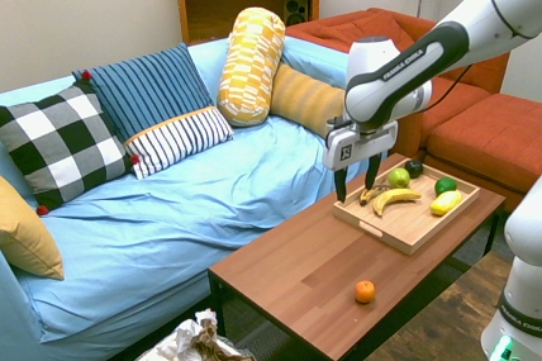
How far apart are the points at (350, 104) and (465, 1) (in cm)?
24.7
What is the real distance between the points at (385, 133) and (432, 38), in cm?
35.3
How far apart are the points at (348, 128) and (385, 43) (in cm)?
18.2
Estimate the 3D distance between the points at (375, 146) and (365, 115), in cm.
22.4
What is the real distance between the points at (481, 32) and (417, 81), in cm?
11.8
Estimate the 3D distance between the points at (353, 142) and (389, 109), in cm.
19.2
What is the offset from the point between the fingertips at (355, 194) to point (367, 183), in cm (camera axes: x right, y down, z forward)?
3.1, -2.7, 1.5
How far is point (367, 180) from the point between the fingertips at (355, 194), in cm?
4.6
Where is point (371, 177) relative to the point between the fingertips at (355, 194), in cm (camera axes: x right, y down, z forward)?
3.8, -3.8, -0.1
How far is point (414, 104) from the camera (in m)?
0.927
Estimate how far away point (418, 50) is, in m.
0.788
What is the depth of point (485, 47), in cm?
75.9
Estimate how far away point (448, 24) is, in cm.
75.2
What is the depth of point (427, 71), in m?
0.791
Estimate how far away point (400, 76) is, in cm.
82.1
